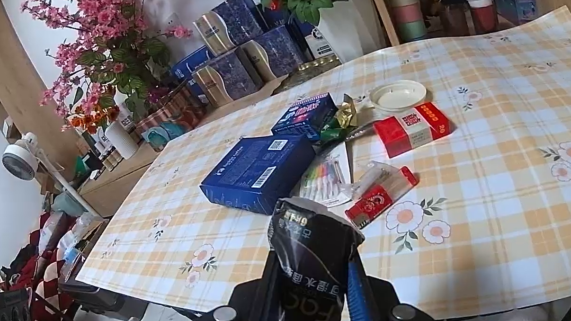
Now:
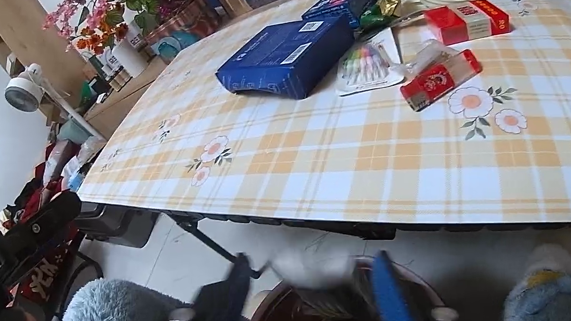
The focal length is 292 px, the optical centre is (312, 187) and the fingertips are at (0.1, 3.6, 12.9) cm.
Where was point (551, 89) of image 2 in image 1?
[479, 192]
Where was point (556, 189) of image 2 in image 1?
[467, 289]
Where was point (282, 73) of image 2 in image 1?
[253, 196]
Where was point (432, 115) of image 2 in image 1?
[372, 233]
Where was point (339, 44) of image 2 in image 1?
[302, 162]
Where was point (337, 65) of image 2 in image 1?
[300, 181]
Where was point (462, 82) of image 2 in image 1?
[399, 197]
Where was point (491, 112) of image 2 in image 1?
[420, 225]
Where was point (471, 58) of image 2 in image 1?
[408, 174]
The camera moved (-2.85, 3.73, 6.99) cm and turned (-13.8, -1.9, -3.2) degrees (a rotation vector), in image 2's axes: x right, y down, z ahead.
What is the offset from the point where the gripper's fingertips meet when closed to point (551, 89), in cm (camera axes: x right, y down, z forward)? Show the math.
Same point in image 1: (479, 192)
Lens distortion: too large to triangulate
Estimated depth ≈ 17.5 cm
Right of the camera ≈ 20.3 cm
Down from the camera ≈ -8.3 cm
Offset = (right, down, depth) − fingertips = (20.3, -8.3, 17.5) − (0.1, 3.6, 12.9) = (20.2, -11.9, 4.6) cm
Between the fingers? no
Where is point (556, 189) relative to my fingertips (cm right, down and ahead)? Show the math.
Same point in image 1: (467, 289)
Lens distortion: too large to triangulate
Estimated depth ≈ 13.8 cm
Right of the camera ≈ 15.5 cm
Down from the camera ≈ 0.1 cm
Offset = (right, down, depth) − fingertips = (15.5, 0.1, 13.8) − (0.1, 3.6, 12.9) = (15.4, -3.5, 0.9) cm
Between the fingers? no
